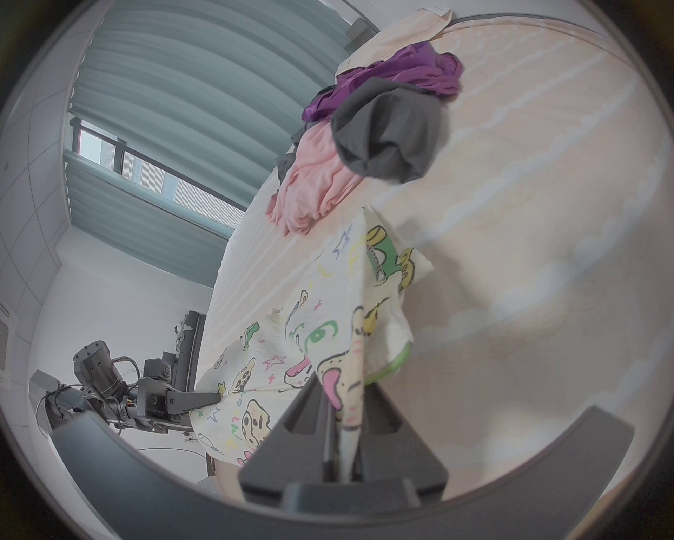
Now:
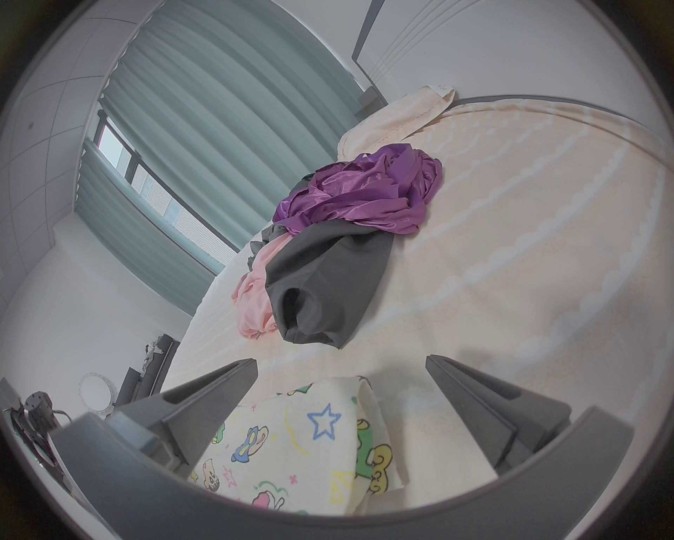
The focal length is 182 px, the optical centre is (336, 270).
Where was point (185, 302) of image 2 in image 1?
[202, 276]
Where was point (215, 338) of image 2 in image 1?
[249, 272]
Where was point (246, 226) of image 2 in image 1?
[250, 181]
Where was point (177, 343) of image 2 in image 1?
[204, 315]
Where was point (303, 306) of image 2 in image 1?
[389, 122]
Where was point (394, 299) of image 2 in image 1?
[459, 129]
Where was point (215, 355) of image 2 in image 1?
[255, 282]
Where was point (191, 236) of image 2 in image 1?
[194, 206]
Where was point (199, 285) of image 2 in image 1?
[213, 255]
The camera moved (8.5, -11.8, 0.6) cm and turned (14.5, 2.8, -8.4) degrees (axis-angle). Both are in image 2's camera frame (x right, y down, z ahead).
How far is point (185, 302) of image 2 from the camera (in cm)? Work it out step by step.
In image 1: (202, 276)
Lens distortion: too large to triangulate
Estimated depth ≈ 211.5 cm
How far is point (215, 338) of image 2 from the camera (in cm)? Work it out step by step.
In image 1: (249, 272)
Lens distortion: too large to triangulate
Estimated depth ≈ 47.8 cm
